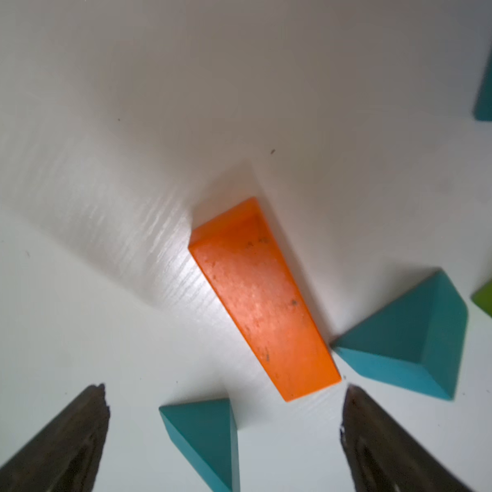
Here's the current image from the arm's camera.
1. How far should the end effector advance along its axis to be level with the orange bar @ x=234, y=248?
Approx. 0.024 m.
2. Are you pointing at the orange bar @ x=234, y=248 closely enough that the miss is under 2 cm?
no
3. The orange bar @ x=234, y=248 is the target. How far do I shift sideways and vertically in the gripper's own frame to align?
Right by 0.004 m, then up by 0.043 m.
